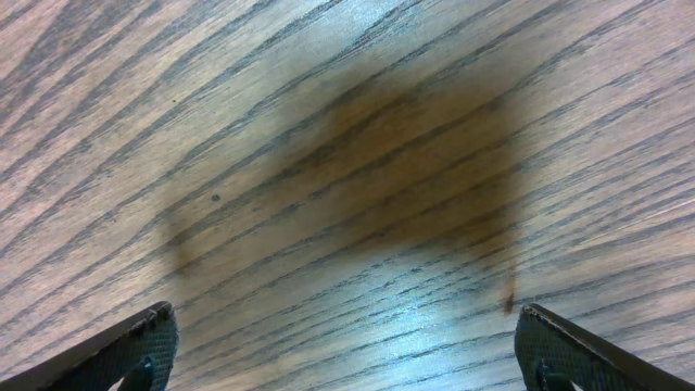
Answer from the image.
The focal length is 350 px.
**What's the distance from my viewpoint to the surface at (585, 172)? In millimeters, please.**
Approximately 90mm.

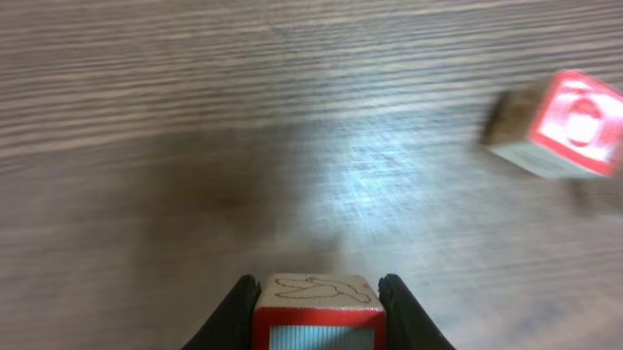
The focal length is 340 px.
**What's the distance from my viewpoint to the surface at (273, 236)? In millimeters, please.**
Approximately 146mm.

